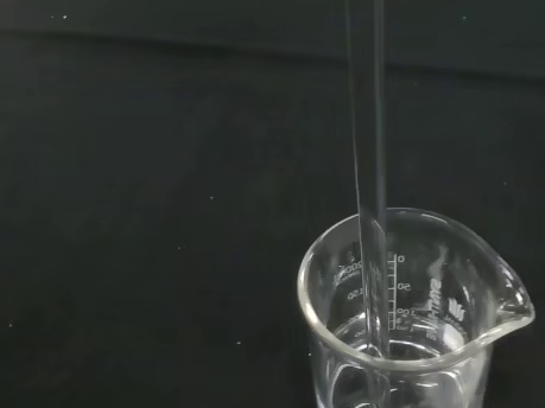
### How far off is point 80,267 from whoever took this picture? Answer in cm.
38.9

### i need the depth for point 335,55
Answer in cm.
50.0

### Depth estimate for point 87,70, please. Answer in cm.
51.8

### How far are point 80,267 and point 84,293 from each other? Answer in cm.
1.9

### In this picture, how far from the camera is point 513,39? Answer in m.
0.490

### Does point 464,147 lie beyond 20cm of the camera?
yes

